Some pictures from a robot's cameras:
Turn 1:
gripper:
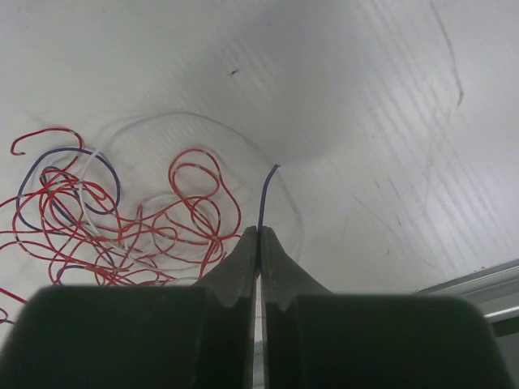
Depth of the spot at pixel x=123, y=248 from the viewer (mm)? 237mm.
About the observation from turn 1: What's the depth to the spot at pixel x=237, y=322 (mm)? 46mm.
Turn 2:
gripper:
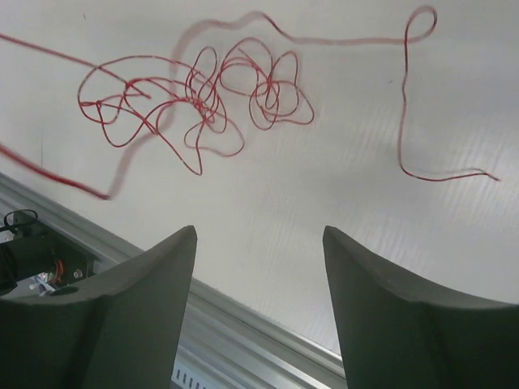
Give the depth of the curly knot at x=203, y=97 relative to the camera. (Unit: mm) 333mm.
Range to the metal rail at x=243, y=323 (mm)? 361mm.
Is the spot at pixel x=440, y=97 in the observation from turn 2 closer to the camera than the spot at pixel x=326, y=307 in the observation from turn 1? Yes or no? No.
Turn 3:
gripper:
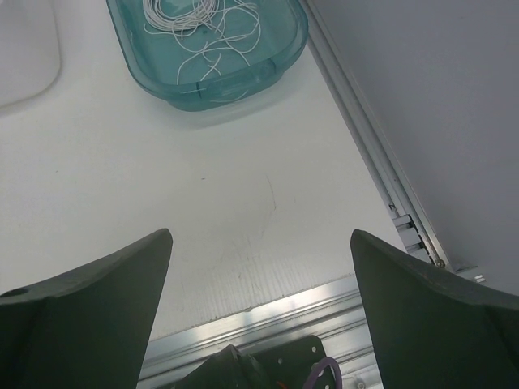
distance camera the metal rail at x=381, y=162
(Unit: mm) 457mm.
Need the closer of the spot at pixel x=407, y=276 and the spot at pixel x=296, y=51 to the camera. The spot at pixel x=407, y=276.
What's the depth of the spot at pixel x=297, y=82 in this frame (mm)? 494mm.
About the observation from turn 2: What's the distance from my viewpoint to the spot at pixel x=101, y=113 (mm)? 409mm.
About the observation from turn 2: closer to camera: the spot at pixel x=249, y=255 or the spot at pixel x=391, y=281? The spot at pixel x=391, y=281.
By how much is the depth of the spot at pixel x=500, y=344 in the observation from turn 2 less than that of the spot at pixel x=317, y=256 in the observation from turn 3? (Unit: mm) 357mm.
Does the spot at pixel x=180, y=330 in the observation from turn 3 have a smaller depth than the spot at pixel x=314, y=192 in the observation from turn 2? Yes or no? No.
